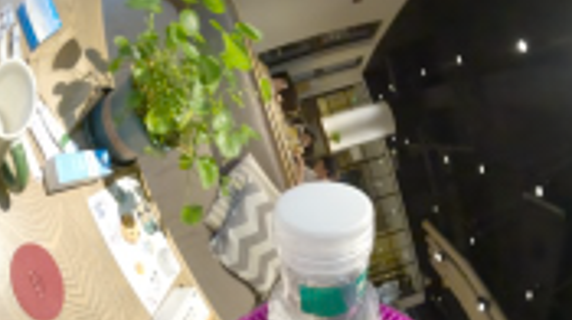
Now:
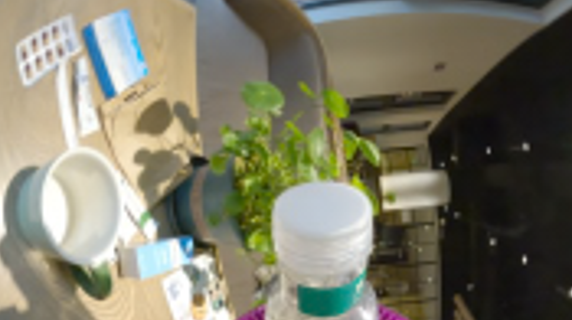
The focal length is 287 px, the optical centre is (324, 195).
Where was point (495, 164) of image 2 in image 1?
[433, 87]
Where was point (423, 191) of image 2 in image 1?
[367, 125]
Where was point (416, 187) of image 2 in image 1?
[360, 123]
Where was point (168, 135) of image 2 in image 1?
[79, 67]
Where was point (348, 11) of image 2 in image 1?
out of view
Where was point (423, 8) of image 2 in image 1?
out of view
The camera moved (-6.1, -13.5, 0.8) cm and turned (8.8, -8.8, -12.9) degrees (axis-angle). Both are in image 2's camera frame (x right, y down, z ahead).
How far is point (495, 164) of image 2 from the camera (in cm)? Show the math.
Same point in image 1: (433, 87)
Lens distortion: too large to triangulate
Depth by eye ~ 368.9 cm
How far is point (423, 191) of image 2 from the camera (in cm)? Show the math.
Same point in image 1: (367, 125)
Lens distortion: small
Corrected for the turn = (367, 125) rotated by (-8.8, 8.8, 12.9) degrees = (422, 185)
Disparity in y = 185 - 191 = -6 px, too small to triangulate
Depth by eye ~ 511.2 cm
